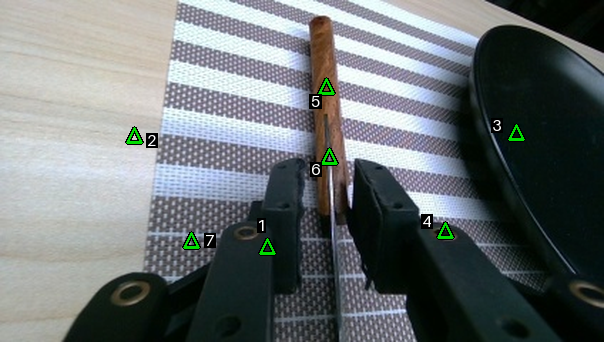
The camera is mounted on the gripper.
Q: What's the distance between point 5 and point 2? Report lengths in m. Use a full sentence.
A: The direct distance between point 5 and point 2 works out to 0.071 metres.
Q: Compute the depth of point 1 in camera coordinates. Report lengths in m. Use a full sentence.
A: Along the camera's viewing axis, point 1 is 0.064 metres out.
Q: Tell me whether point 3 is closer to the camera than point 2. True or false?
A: false
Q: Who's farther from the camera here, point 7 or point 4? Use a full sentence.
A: Given point 7 and point 4, the farther one from the lens is point 7.
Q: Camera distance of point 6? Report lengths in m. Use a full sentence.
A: Point 6 is at a depth of 0.100 metres.
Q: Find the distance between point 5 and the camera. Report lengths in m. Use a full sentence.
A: In camera coordinates, point 5 has a depth of 0.120 metres.
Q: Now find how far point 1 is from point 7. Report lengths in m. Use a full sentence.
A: The segment joining point 7 and point 1 has a length of 0.041 metres.
